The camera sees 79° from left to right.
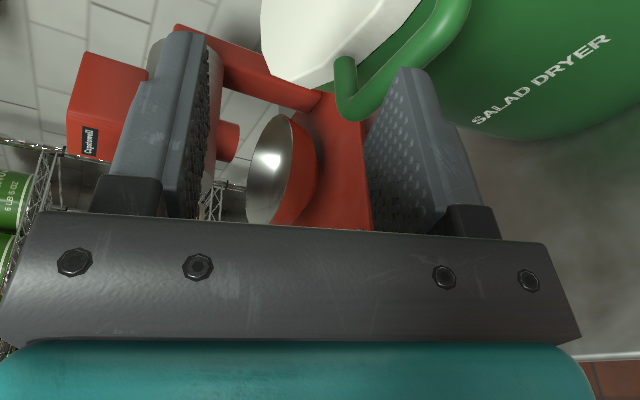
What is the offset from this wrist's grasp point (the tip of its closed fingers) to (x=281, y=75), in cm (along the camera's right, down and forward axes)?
(-1.9, -5.3, 14.0)

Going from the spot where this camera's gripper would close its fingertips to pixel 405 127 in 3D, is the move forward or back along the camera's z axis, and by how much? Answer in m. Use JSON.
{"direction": "back", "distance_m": 0.018}

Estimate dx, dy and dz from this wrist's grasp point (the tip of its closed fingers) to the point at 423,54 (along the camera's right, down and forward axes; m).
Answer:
(0.046, -0.022, 0.019)

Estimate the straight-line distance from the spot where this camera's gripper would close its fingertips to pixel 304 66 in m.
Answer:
0.116

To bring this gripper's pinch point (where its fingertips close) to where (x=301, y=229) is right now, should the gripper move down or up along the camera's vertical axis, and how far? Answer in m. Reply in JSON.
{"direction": "down", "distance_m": 0.038}

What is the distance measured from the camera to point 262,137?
28.12 inches

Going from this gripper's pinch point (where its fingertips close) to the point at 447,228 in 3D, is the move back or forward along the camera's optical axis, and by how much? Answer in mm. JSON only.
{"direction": "back", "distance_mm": 38}

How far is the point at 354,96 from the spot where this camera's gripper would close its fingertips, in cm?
5.9

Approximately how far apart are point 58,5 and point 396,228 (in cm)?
85.0

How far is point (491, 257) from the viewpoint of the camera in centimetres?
7.6

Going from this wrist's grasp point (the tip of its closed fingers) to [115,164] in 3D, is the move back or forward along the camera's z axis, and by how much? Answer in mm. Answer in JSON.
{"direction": "back", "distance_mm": 50}

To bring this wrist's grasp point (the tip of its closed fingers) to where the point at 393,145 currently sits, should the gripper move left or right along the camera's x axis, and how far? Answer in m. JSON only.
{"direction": "right", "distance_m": 0.030}

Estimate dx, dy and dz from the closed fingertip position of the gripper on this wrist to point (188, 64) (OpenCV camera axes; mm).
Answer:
(-26, -1, -29)

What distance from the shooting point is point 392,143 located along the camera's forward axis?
116 millimetres

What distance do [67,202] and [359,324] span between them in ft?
4.924

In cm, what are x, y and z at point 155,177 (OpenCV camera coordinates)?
(-3.2, -0.4, 7.7)

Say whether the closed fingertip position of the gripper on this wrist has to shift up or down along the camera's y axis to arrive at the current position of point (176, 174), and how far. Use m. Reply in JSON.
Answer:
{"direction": "down", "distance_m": 0.028}

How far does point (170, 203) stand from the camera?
0.081 meters

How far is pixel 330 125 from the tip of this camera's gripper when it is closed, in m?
0.524

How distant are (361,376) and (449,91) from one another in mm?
217
